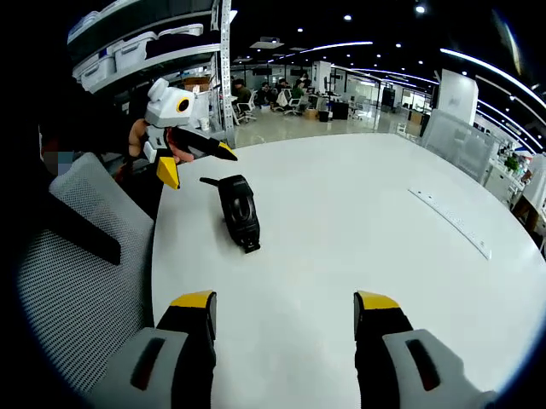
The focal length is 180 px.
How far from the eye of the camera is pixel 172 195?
1.254ft

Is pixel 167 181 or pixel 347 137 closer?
pixel 167 181

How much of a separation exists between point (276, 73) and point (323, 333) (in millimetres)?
6600

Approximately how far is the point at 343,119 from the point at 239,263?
5.175 meters

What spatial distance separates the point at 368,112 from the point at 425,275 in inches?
228.39

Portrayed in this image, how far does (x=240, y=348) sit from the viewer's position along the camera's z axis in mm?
151

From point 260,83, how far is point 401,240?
6.301 meters

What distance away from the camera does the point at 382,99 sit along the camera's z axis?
14.895 feet

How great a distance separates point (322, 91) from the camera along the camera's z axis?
4512 mm

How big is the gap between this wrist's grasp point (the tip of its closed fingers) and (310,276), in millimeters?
109

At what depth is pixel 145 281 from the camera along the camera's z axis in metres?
0.218

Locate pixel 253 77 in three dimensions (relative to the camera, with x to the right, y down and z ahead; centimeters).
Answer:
(-86.0, -433.6, 475.0)

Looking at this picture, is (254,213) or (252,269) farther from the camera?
(254,213)

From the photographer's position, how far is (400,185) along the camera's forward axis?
0.411 m

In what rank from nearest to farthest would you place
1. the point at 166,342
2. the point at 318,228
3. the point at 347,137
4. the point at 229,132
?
the point at 166,342, the point at 318,228, the point at 347,137, the point at 229,132

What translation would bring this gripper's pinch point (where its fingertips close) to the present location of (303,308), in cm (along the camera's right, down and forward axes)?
(2.3, 5.5, 6.5)

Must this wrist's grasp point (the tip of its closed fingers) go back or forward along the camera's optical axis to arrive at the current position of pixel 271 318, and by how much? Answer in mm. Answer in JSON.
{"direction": "forward", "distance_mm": 56}

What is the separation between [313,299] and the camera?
0.199m

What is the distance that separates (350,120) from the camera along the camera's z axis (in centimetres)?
428.6

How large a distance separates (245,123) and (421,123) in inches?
199.22

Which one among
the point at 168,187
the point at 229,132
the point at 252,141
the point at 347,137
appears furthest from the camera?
the point at 252,141

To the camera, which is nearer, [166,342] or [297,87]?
[166,342]

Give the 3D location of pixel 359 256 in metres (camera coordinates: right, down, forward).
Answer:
(0.118, 0.070, 0.245)

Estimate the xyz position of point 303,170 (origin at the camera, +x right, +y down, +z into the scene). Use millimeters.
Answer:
(60, -100, 454)

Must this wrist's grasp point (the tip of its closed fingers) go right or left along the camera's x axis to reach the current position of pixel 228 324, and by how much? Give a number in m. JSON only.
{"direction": "left", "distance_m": 0.064}

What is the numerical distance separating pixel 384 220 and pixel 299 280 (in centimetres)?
20.6

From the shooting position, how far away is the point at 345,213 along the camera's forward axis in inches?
12.74
